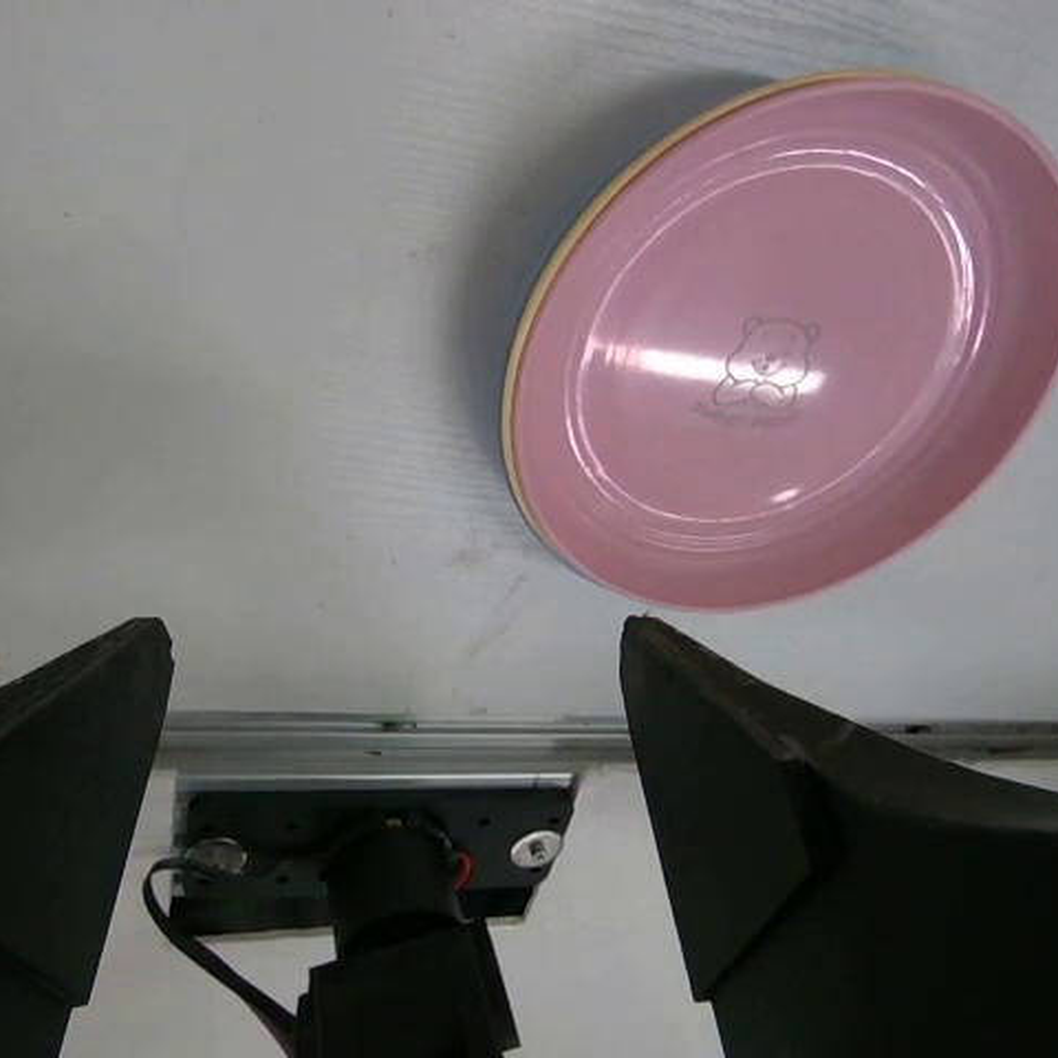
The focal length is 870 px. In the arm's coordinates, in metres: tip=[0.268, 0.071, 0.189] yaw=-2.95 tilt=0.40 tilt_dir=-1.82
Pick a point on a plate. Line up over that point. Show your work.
Plate: pixel (796, 336)
Where the gripper would land: (313, 335)
Offset right in the image ~ 0.175 m
Offset up in the image ~ -0.004 m
Image right, in the arm's axes = (cos(yaw), sin(yaw)) = (cos(-2.95), sin(-2.95)) = (-0.982, -0.190)
Image up, in the arm's axes = (-sin(yaw), cos(yaw)) = (0.190, -0.982)
Move = offset right * image right + offset up * image up = 0.175 * (-0.982, -0.190) + (-0.004) * (0.190, -0.982) = (-0.173, -0.029) m
Target = tip + move = (0.268, 0.071) + (-0.173, -0.029) = (0.095, 0.042) m
Distance to move = sqrt((-0.173)**2 + (-0.029)**2) = 0.175 m
Lined up already (within 0.02 m)? 0.175 >= 0.02, so no
